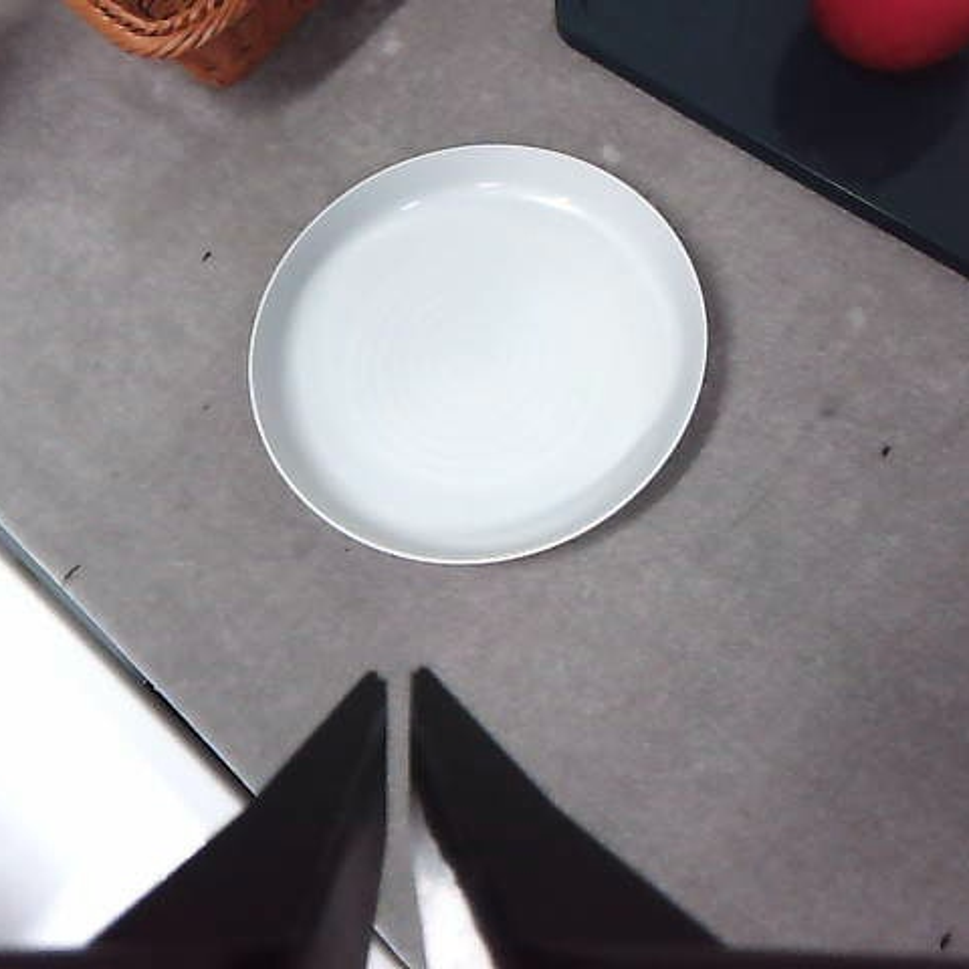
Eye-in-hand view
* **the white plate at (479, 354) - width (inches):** 7
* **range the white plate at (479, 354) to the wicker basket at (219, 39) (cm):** 19
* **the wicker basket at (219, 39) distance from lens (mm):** 412
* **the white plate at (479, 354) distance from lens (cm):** 38
